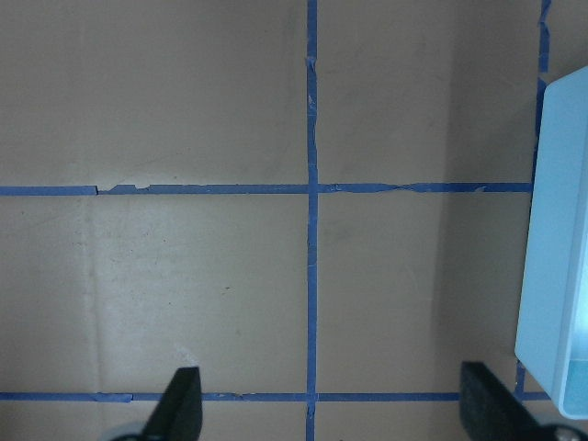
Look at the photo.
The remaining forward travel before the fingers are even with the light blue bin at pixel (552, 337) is 231 millimeters.
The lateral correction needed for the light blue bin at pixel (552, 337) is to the right.
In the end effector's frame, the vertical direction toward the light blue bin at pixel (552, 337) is down.
